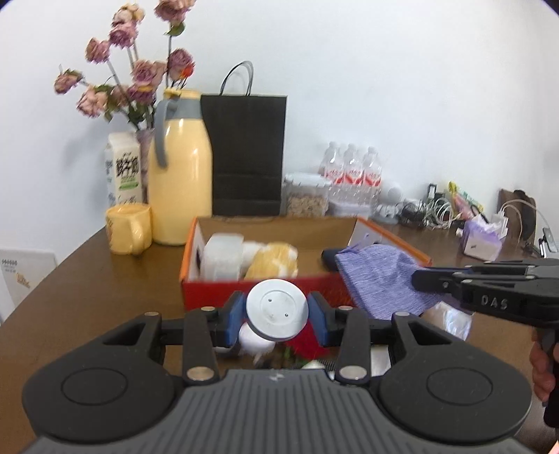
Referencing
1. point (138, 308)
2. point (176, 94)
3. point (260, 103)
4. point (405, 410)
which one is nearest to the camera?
point (405, 410)

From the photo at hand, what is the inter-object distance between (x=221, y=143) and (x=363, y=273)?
49.9 cm

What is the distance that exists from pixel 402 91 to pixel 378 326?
0.870 metres

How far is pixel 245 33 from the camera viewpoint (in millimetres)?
583

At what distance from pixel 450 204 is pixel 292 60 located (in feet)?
2.273

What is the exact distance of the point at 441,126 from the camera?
29.66 inches

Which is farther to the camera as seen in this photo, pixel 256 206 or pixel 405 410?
pixel 256 206

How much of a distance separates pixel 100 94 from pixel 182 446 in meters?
0.623

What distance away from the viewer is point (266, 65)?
628 mm

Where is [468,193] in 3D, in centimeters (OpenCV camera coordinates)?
(79.1, -16.6, 86.2)

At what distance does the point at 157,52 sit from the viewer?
561 mm

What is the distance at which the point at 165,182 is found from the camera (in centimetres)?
45.8

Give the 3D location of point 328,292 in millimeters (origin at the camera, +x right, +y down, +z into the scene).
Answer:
(57, 67, 286)

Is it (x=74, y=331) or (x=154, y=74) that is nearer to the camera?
(x=74, y=331)

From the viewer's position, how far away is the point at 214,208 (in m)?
0.636

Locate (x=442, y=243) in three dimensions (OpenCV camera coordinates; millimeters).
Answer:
(456, 28, 619)

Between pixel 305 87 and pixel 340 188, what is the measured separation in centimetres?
31.3

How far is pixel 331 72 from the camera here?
655 mm

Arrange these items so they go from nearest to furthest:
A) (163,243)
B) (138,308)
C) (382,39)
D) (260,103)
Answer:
(138,308) < (163,243) < (260,103) < (382,39)

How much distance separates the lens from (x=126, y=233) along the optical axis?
1.383 feet

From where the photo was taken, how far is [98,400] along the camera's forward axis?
0.040 metres

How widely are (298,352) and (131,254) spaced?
368 millimetres

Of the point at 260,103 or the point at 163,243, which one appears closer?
the point at 163,243
